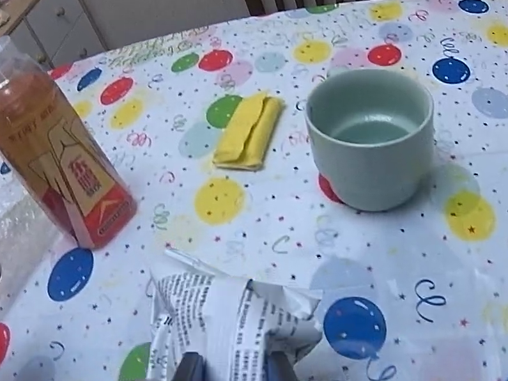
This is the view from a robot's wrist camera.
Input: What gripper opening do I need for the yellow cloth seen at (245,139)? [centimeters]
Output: approximately 4.1cm
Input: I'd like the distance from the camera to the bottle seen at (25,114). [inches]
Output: approximately 11.8in
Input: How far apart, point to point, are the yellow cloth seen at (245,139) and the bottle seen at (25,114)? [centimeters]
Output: approximately 18.7cm
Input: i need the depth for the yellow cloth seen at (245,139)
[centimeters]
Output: approximately 40.4cm
